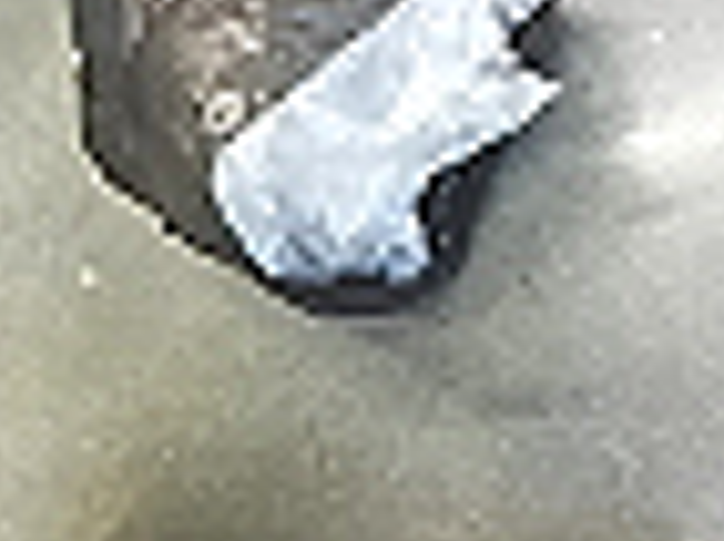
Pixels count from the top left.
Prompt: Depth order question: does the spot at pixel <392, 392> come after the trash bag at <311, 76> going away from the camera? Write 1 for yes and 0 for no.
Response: 1

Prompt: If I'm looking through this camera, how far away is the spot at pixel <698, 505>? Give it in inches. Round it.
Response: 22 in

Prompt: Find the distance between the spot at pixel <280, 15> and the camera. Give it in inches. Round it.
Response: 22 in

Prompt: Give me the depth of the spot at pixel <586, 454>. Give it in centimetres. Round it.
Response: 60 cm

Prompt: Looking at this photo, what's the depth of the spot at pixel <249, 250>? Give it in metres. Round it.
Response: 0.58 m

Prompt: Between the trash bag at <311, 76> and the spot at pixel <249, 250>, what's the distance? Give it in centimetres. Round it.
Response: 11 cm

